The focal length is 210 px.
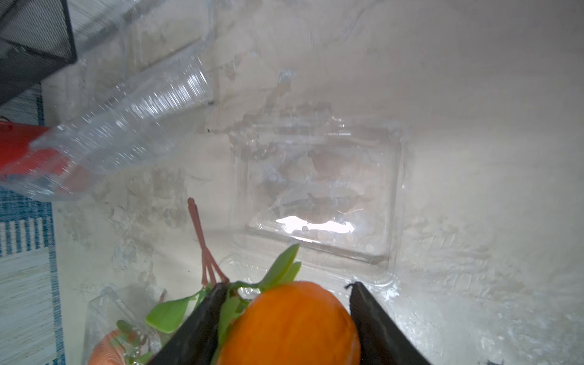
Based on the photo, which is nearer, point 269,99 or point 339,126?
point 339,126

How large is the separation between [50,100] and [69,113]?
0.094m

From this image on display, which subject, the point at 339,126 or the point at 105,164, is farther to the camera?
the point at 105,164

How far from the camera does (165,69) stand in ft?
0.973

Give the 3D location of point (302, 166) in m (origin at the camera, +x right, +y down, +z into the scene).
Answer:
(0.012, -0.016, 0.224)

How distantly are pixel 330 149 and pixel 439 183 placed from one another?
10.0 cm

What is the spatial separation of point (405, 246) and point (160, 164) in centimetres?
33.3

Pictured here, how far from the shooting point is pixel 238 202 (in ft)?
0.843

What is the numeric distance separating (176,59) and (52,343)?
0.670m

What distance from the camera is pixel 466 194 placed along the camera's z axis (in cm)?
17.4

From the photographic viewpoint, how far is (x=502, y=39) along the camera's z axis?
164 mm

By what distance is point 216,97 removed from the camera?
0.864 feet

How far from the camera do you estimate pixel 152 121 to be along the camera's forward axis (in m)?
0.310

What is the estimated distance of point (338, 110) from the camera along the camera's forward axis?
8.30 inches

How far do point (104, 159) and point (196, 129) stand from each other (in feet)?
0.741

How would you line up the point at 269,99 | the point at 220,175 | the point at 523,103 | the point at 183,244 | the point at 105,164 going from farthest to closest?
the point at 105,164 > the point at 183,244 > the point at 220,175 > the point at 269,99 > the point at 523,103

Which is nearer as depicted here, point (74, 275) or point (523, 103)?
point (523, 103)

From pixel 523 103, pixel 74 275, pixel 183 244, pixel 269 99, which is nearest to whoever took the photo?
pixel 523 103

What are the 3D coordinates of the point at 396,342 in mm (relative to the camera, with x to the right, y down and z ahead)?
(31, 44, 62)

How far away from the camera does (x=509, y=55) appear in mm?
162

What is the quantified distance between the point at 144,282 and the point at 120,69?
0.332 meters

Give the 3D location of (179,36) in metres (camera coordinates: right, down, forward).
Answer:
(-0.158, -0.191, 0.285)

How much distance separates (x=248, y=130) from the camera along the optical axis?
9.71 inches
